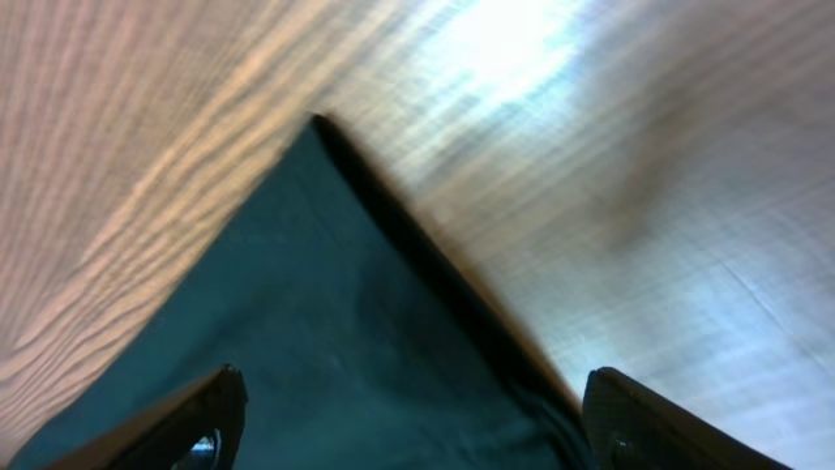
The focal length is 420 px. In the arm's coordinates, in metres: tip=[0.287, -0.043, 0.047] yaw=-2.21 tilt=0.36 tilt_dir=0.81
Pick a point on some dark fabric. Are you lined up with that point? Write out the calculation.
Dark fabric: pixel (303, 304)
Spot straight below the gripper: (473, 275)
Gap right in the image ≈ -0.072 m
Gap up in the image ≈ -0.029 m
Image right, in the arm's axes = (cos(yaw), sin(yaw)) = (cos(-2.21), sin(-2.21)) = (-0.597, -0.803)
Image up, in the arm's axes = (-sin(yaw), cos(yaw)) = (0.803, -0.597)
Move = gap right × image right + gap up × image up = -0.072 × (-0.597, -0.803) + (-0.029) × (0.803, -0.597) = (0.020, 0.075) m
Goal = tip + move = (0.287, -0.043) + (0.020, 0.075) = (0.307, 0.032) m
Distance to move = √(0.020² + 0.075²) = 0.078 m
Lined up (within 0.02 m)? 0.078 ≥ 0.02, so no
